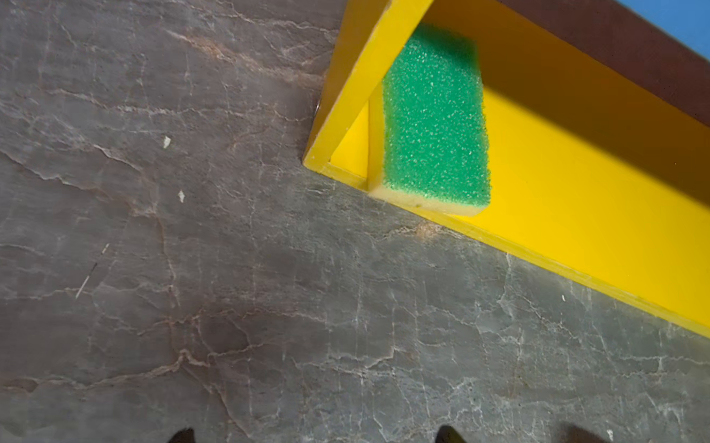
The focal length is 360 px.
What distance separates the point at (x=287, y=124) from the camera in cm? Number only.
21.4
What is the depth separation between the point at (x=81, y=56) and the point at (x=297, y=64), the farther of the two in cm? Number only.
5.6
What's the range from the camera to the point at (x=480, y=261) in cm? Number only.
24.0
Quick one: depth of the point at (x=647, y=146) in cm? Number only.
33.0
